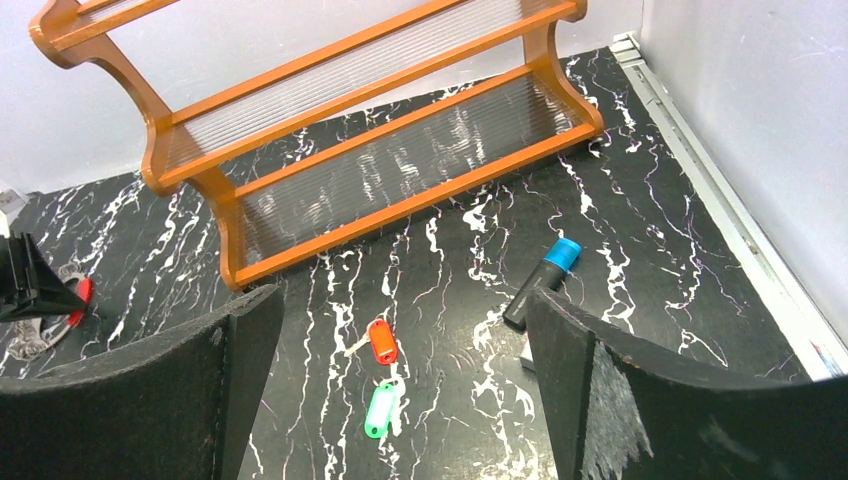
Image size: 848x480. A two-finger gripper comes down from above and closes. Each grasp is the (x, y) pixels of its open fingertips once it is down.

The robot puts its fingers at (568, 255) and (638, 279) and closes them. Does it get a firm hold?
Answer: No

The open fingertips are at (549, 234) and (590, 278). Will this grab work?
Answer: Yes

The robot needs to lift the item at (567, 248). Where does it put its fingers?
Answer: [[536, 257], [577, 278]]

